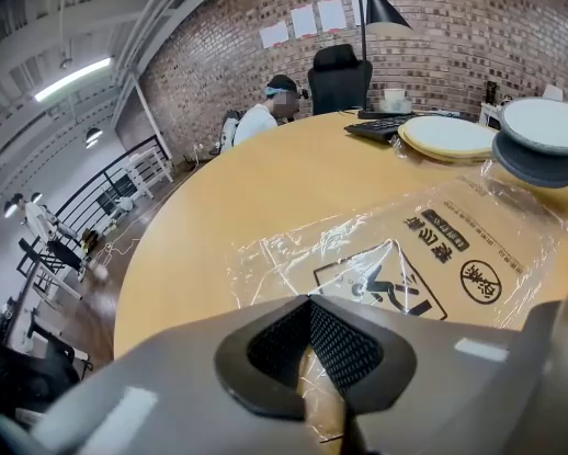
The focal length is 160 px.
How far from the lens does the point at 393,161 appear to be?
20.9 centimetres

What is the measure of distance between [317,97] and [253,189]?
133.9 centimetres

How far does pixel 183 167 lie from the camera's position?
3.49m

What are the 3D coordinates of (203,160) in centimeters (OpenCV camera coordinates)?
(-171.9, -137.4, 320.4)

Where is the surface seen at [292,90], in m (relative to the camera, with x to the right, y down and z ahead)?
(0.030, -0.923, 0.912)

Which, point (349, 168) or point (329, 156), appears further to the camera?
point (329, 156)

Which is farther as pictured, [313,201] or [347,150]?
[347,150]

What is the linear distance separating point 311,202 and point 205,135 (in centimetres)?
324.9

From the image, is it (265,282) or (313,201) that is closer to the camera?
(265,282)

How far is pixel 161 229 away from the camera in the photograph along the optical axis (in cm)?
26.1

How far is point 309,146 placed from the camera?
1.088ft

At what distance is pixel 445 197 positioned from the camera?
0.13m

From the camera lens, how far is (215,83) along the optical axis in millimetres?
1766

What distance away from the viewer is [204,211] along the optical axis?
256 mm

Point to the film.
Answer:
(419, 250)

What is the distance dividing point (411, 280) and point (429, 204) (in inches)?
3.72

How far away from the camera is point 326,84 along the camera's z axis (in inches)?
39.27

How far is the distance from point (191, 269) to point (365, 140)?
1.198ft
